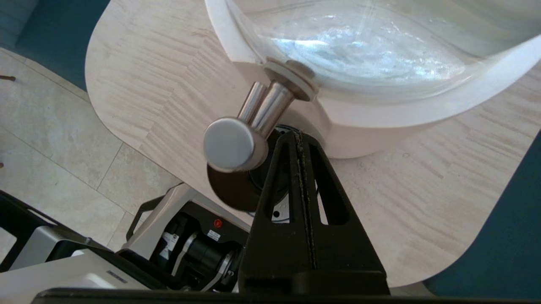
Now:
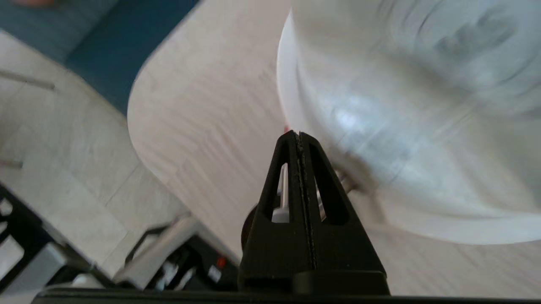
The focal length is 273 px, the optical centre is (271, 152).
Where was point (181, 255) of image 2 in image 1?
[178, 223]
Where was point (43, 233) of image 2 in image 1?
[32, 218]
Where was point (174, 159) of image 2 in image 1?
[142, 123]
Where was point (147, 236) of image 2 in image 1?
[143, 213]
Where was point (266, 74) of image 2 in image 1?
hidden
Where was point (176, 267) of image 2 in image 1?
[176, 236]
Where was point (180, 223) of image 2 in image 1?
[173, 194]
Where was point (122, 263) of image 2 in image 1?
[124, 242]
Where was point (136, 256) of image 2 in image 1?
[136, 232]
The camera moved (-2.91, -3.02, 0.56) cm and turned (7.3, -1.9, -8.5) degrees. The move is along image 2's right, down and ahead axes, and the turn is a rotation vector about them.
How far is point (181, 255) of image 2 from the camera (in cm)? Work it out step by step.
Match in image 1: (178, 223)
Lens distortion: small
Corrected for the turn = (178, 223) rotated by (-7.3, 1.9, 8.5) degrees = (172, 246)
Disparity in x = 172 - 181 = -9 px, too small to triangulate
Estimated depth ≈ 94.4 cm
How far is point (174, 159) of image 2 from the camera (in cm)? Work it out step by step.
Match in image 1: (142, 123)
Lens distortion: small
Corrected for the turn = (142, 123) rotated by (-7.3, 1.9, 8.5) degrees = (157, 140)
Disparity in y = 140 - 159 = -19 px
Pixels from centre = 140 - 152 = -12 px
Depth = (focal length * move down - pixels from centre * move ahead) / disparity = (273 * (-3.02) - (-12) * 0.56) / (-19) = (-824.46 - (-6.72)) / (-19) = -817.74 / (-19) = 43.0 cm
